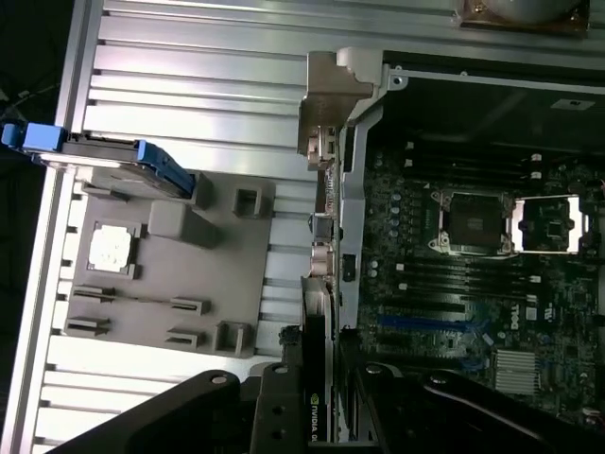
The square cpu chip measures 6.2 centimeters across.
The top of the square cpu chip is 2.0 centimeters above the work surface.
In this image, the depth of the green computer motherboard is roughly 41.2 centimeters.
